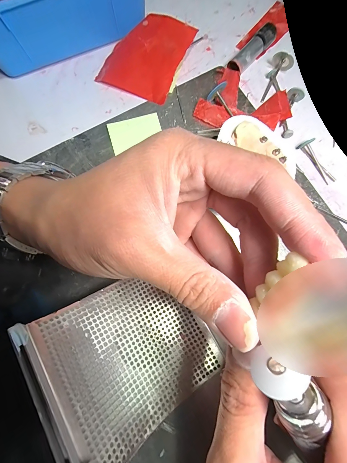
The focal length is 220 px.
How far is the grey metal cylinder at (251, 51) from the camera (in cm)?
22.7
